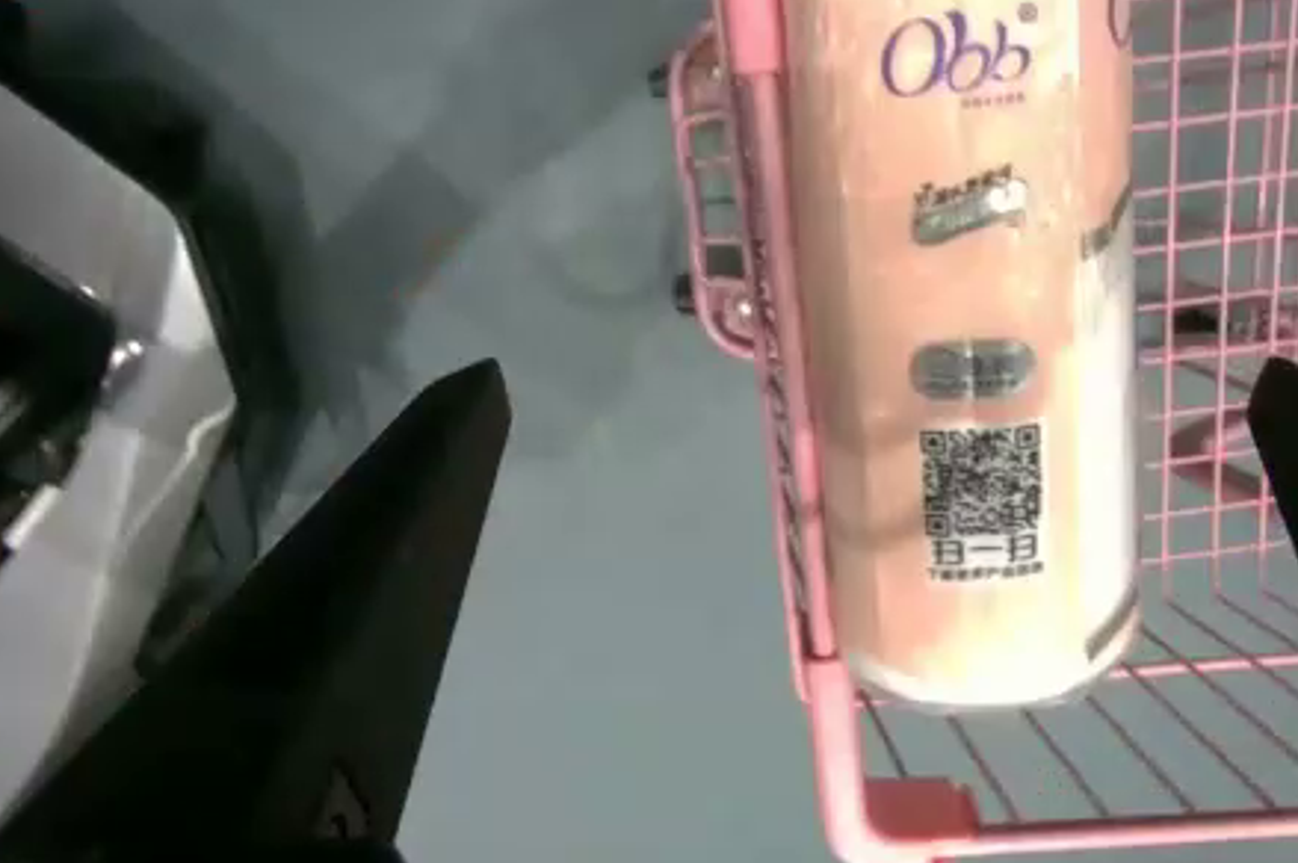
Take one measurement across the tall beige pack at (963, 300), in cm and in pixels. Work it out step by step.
Real size ≈ 7.6 cm
Edges: (803, 303), (1134, 297)
Size in pixels = √((1134 − 803)² + (303 − 297)²) = 331 px
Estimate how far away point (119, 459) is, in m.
0.722
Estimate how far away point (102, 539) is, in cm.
74.1
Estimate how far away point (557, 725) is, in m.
1.084
